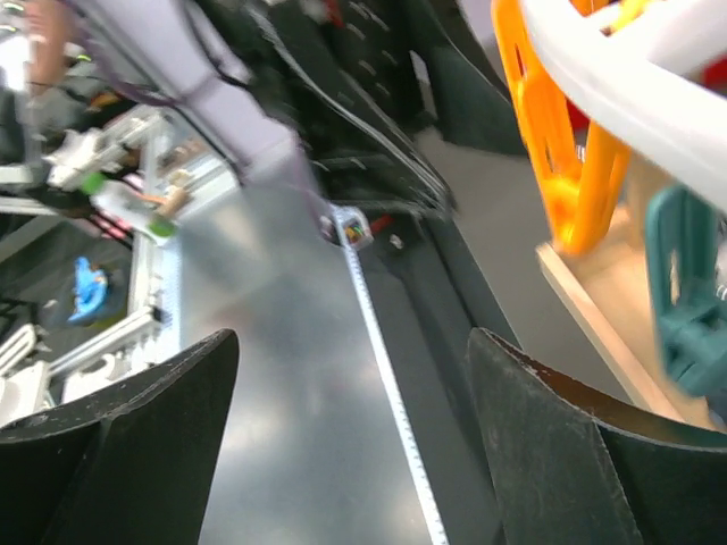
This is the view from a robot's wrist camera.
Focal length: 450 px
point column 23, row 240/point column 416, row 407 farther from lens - point column 23, row 240
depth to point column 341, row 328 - 62.8 cm
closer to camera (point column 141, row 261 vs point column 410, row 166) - point column 410, row 166
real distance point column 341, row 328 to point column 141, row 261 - 52.4 cm
